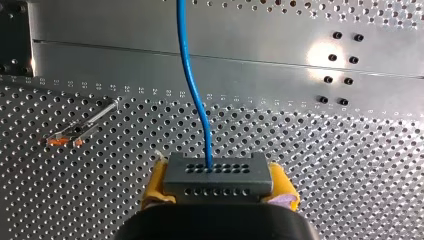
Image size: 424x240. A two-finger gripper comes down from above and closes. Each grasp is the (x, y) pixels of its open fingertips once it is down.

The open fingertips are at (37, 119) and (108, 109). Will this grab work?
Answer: No

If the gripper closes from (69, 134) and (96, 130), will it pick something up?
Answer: No

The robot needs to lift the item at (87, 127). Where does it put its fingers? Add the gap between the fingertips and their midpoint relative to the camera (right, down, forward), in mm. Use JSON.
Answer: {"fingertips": [[40, 133], [111, 129]], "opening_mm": 75, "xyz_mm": [-144, 3, 318]}

